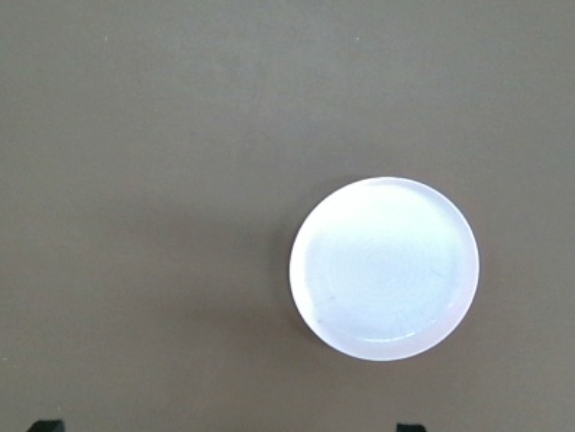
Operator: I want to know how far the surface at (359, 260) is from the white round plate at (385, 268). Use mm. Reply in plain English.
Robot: My estimate is 28 millimetres.
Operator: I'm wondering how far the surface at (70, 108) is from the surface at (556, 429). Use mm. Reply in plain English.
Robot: Somewhere around 604 millimetres.
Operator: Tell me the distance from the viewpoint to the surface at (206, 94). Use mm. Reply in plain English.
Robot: About 547 millimetres.
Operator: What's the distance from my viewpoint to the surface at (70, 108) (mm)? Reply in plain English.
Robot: Roughly 549 millimetres from the viewpoint.
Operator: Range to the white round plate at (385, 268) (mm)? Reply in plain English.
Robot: About 566 millimetres.
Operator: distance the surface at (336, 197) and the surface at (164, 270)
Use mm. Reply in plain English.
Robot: The distance is about 190 millimetres.
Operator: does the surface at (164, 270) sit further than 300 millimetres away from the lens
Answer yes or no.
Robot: Yes
